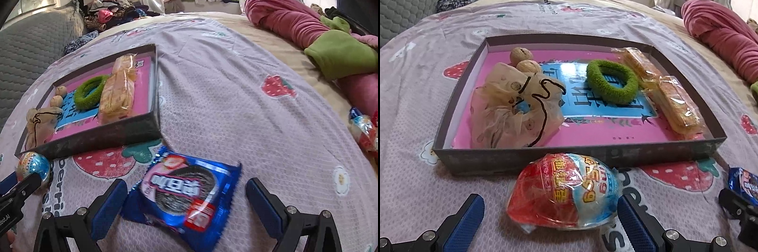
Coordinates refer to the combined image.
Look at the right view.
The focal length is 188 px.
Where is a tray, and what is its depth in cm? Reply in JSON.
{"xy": [586, 146], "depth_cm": 13.3}
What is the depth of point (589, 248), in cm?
11.3
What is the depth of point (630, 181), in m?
0.150
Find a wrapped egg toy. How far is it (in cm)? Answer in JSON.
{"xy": [565, 190], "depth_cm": 9.9}
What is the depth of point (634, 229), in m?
0.085
